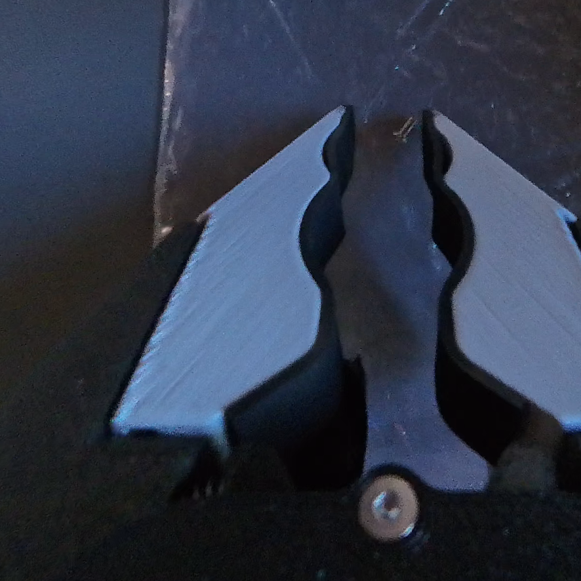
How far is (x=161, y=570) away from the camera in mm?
57

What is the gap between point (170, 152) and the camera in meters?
0.16

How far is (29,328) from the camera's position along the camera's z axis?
17.0 cm

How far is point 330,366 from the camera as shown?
0.250 ft

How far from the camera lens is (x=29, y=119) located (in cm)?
17.1

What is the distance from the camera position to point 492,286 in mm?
79

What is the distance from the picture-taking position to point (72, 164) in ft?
0.55

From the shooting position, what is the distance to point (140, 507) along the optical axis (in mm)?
66
